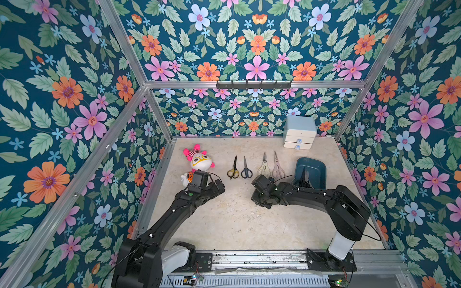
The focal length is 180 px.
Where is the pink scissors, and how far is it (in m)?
(277, 172), 1.050 m
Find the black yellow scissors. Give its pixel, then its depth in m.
(233, 172), 1.036 m
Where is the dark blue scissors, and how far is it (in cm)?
(246, 172), 104.8 cm
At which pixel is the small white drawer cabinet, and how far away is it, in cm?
(299, 131), 106.0 cm
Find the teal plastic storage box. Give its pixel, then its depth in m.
(308, 171), 1.042 m
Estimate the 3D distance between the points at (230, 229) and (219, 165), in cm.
38.3
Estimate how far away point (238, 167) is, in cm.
106.5
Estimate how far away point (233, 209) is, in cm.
90.9
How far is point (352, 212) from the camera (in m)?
0.495
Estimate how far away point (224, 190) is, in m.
0.782
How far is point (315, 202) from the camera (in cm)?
53.2
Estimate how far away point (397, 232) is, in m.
0.793
